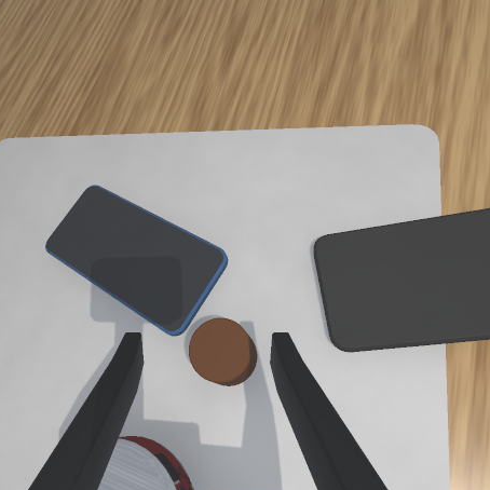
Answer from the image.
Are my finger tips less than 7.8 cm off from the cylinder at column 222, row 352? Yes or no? Yes.
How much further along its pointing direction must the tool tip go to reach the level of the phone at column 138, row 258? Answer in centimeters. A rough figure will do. That'd be 11 cm.
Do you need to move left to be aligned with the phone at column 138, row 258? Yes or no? Yes.
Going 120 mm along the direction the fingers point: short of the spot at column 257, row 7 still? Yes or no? Yes.
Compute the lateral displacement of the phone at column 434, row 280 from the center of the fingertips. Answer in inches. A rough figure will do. Roughly 5 in to the right.
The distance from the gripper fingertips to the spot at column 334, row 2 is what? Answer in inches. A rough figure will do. approx 13 in
